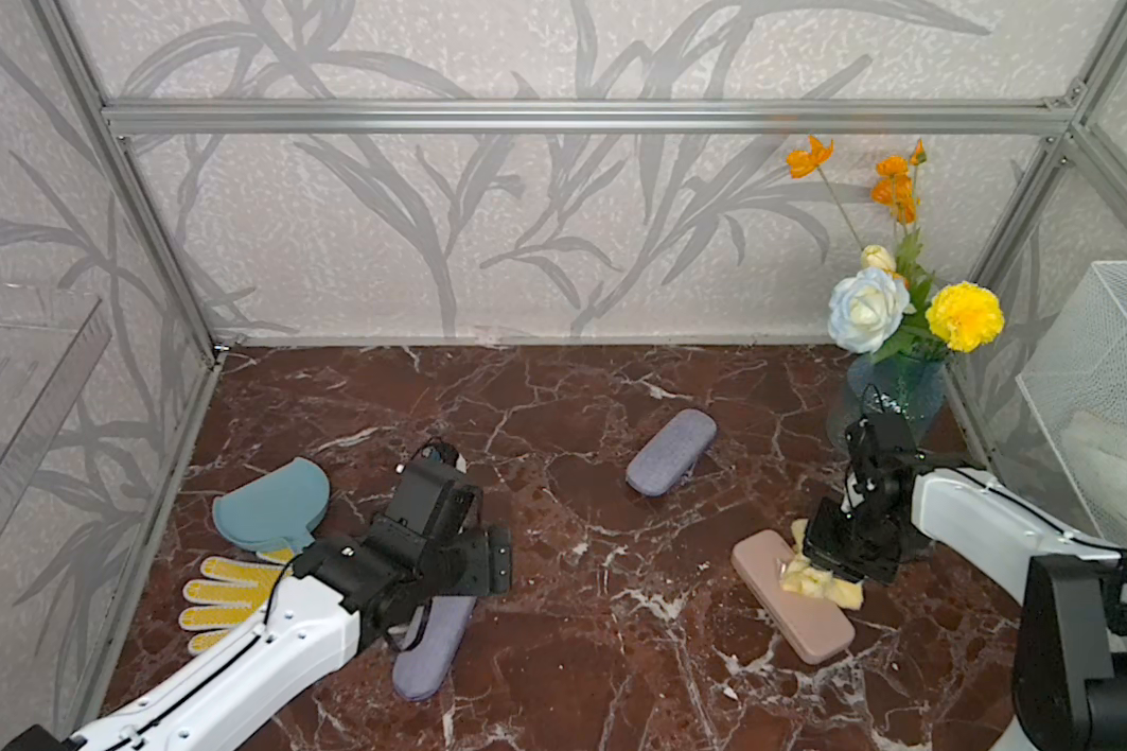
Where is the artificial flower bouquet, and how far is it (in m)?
(946, 320), 0.841 m
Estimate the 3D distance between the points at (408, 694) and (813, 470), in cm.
61.4
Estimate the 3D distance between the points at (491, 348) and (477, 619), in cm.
45.6
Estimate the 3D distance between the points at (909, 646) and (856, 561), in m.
0.18
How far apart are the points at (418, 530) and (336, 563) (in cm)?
7.1
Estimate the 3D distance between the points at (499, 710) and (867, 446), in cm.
49.0
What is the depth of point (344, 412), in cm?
115.0
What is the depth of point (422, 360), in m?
1.22
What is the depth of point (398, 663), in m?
0.88
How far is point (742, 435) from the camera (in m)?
1.13
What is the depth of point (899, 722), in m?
0.86
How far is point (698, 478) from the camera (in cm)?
107.7
